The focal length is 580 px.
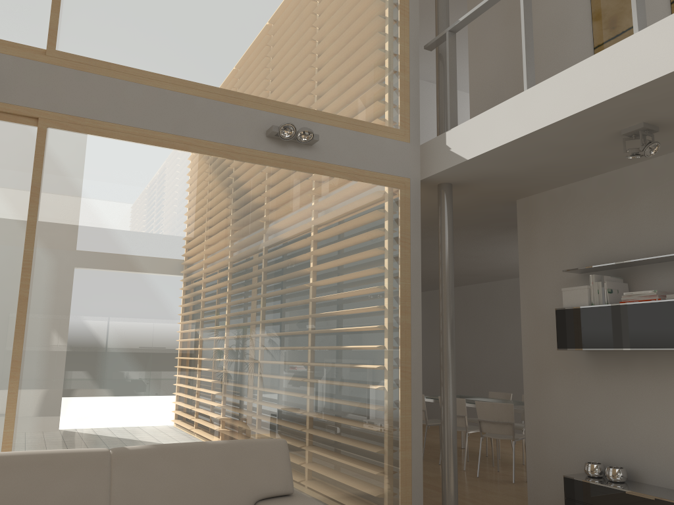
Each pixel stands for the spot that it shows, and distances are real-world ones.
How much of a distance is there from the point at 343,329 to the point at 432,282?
23.6ft

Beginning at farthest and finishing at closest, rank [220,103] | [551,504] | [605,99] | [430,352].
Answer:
[430,352]
[551,504]
[220,103]
[605,99]

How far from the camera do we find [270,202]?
410cm

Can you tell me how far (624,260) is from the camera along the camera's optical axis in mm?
4263

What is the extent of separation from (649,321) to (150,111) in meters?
3.49

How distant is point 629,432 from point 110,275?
3.66m

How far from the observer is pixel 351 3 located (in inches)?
185

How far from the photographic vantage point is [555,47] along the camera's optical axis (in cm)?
506

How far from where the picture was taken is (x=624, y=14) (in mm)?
4462

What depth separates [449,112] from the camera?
4.57 meters

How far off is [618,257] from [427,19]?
4229mm

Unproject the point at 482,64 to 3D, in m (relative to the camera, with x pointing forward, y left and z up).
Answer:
(5.90, -1.47, 1.90)

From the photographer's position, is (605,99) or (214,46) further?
(214,46)

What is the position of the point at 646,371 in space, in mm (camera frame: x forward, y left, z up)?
(4034, -2140, -826)

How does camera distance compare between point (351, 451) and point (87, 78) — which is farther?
point (351, 451)

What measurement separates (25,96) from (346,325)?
2.53m

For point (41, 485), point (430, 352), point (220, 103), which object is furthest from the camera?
point (430, 352)

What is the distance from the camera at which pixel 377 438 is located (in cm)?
422

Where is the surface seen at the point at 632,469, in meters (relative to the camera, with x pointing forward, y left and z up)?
(4.05, -2.05, -1.51)

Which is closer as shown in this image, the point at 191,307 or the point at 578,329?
the point at 191,307

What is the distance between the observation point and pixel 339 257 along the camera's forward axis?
4297 mm

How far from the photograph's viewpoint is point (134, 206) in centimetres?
366

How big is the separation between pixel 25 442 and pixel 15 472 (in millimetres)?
838
